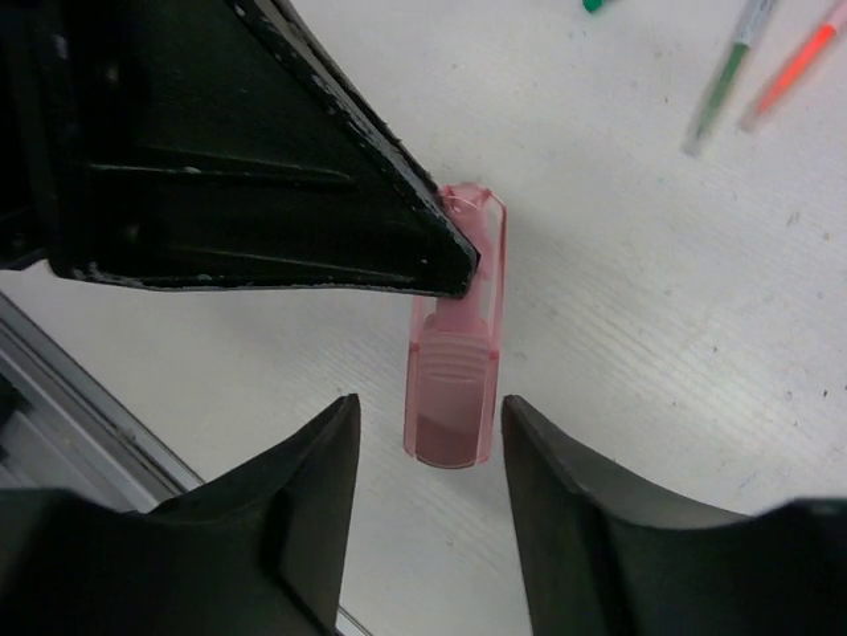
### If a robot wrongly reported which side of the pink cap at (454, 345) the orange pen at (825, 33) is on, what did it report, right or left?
Left.

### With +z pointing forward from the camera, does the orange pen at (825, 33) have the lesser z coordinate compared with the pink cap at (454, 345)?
No.

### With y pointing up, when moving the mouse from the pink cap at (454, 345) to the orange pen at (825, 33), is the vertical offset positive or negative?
Positive.

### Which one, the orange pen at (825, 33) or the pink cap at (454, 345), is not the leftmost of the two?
The orange pen.

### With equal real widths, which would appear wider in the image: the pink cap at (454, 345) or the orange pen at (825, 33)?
The pink cap.

